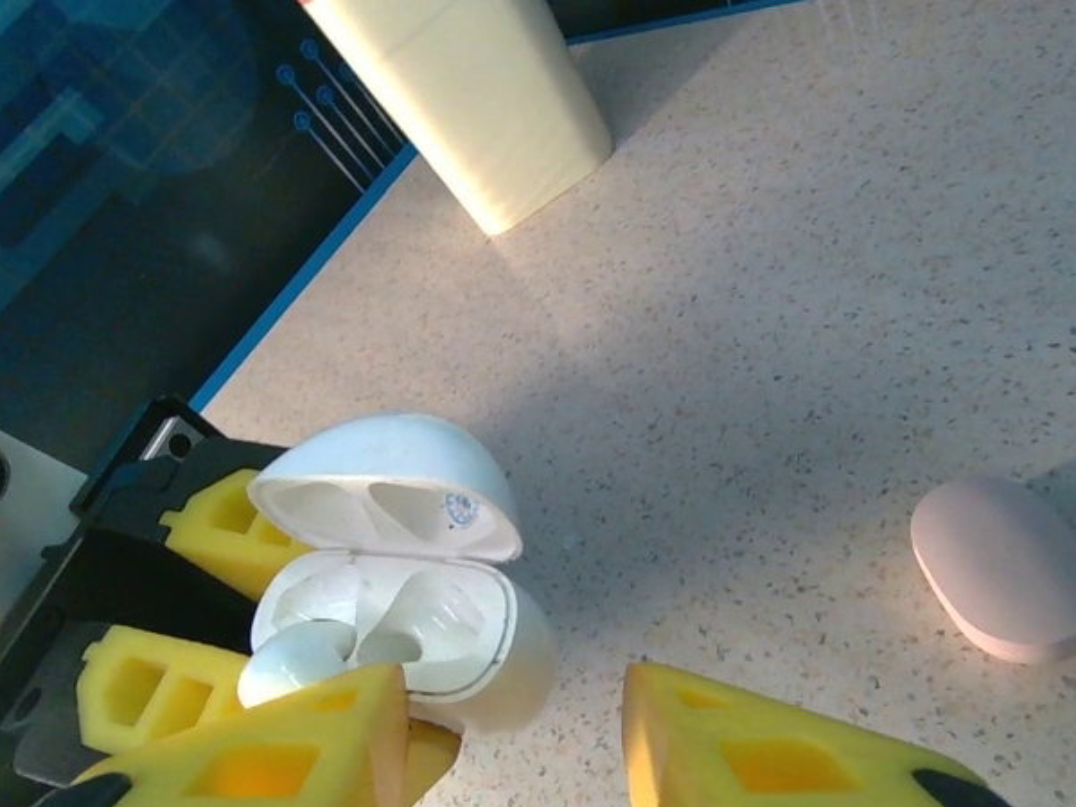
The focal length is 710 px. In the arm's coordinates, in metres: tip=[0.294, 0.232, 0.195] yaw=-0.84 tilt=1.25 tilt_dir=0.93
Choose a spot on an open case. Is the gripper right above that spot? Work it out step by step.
Open case: pixel (448, 629)
Going straight down, the gripper lands at: (514, 699)
Offset right in the picture ≈ -0.005 m
Offset up in the picture ≈ 0.008 m
Picture right, in the arm's axes = (cos(yaw), sin(yaw)) = (cos(-0.84), sin(-0.84)) = (0.667, -0.745)
Picture up, in the arm's axes = (-sin(yaw), cos(yaw)) = (0.745, 0.667)
Move = offset right × picture right + offset up × picture up = -0.005 × (0.667, -0.745) + 0.008 × (0.745, 0.667) = (0.003, 0.009) m
New position = tip + move = (0.294, 0.232) + (0.003, 0.009) = (0.297, 0.241) m
Length of the move = √(0.003² + 0.009²) = 0.009 m
Lined up (within 0.02 m)? 0.009 < 0.02, so yes
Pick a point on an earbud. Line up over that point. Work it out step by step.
Earbud: pixel (295, 656)
Going straight down, the gripper lands at: (514, 699)
Offset right in the picture ≈ -0.027 m
Offset up in the picture ≈ 0.006 m
Picture right, in the arm's axes = (cos(yaw), sin(yaw)) = (cos(-0.84), sin(-0.84)) = (0.667, -0.745)
Picture up, in the arm's axes = (-sin(yaw), cos(yaw)) = (0.745, 0.667)
Move = offset right × picture right + offset up × picture up = -0.027 × (0.667, -0.745) + 0.006 × (0.745, 0.667) = (-0.014, 0.024) m
New position = tip + move = (0.294, 0.232) + (-0.014, 0.024) = (0.280, 0.256) m
Length of the move = √((-0.014)² + 0.024²) = 0.028 m
Lined up to begin with (within 0.02 m)? 0.028 ≥ 0.02, so no
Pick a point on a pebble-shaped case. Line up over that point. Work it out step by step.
Pebble-shaped case: pixel (1006, 567)
Going straight down, the gripper lands at: (514, 699)
Offset right in the picture ≈ 0.082 m
Offset up in the picture ≈ 0.076 m
Picture right, in the arm's axes = (cos(yaw), sin(yaw)) = (cos(-0.84), sin(-0.84)) = (0.667, -0.745)
Picture up, in the arm's axes = (-sin(yaw), cos(yaw)) = (0.745, 0.667)
Move = offset right × picture right + offset up × picture up = 0.082 × (0.667, -0.745) + 0.076 × (0.745, 0.667) = (0.111, -0.010) m
New position = tip + move = (0.294, 0.232) + (0.111, -0.010) = (0.405, 0.222) m
Length of the move = √(0.111² + (-0.010)²) = 0.111 m
Lined up to begin with (within 0.02 m)? 0.111 ≥ 0.02, so no
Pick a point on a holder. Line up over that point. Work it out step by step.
Holder: pixel (466, 90)
Going straight down, the gripper lands at: (514, 699)
Offset right in the picture ≈ -0.069 m
Offset up in the picture ≈ 0.440 m
Picture right, in the arm's axes = (cos(yaw), sin(yaw)) = (cos(-0.84), sin(-0.84)) = (0.667, -0.745)
Picture up, in the arm's axes = (-sin(yaw), cos(yaw)) = (0.745, 0.667)
Move = offset right × picture right + offset up × picture up = -0.069 × (0.667, -0.745) + 0.440 × (0.745, 0.667) = (0.282, 0.345) m
New position = tip + move = (0.294, 0.232) + (0.282, 0.345) = (0.576, 0.577) m
Length of the move = √(0.282² + 0.345²) = 0.446 m
Lined up to begin with (within 0.02 m)? 0.446 ≥ 0.02, so no
